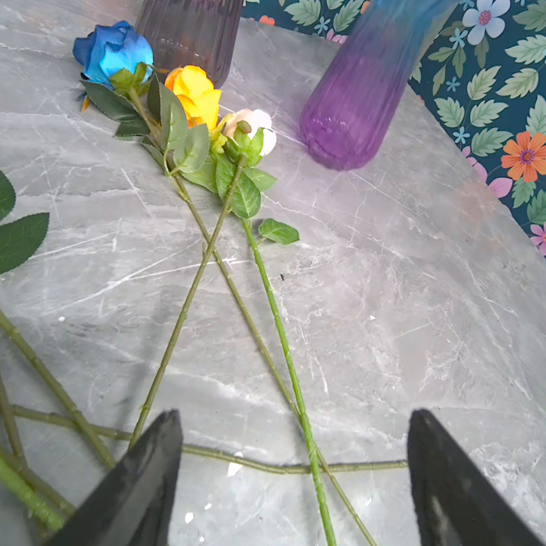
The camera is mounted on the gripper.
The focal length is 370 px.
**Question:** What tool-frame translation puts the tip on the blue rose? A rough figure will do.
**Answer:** 6 in left / 3 in up / 11 in forward

